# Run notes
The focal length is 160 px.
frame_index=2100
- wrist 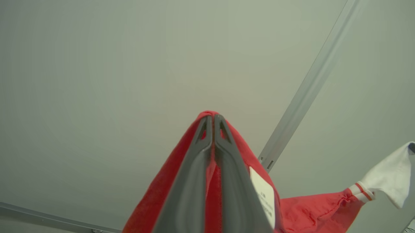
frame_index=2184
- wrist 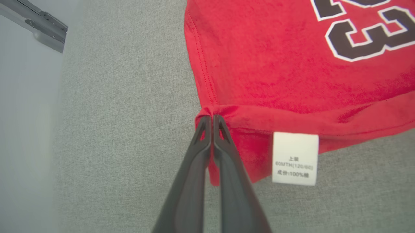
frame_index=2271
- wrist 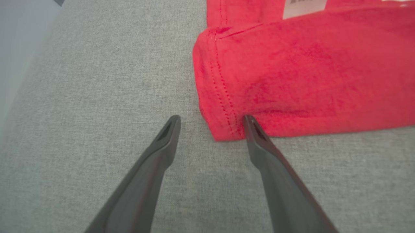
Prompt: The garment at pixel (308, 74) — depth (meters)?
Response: 0.091 m

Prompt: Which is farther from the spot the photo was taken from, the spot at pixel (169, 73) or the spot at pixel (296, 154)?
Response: the spot at pixel (169, 73)

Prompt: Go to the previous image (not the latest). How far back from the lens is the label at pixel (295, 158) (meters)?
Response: 0.101 m

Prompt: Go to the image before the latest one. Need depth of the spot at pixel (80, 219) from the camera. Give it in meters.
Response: 0.188 m

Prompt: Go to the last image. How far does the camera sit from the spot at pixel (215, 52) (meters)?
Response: 0.098 m

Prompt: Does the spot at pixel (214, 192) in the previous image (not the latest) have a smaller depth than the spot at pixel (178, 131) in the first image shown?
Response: yes

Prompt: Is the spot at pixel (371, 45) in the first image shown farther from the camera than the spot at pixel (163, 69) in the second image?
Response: yes

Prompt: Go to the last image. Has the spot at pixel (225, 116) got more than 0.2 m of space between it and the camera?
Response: no

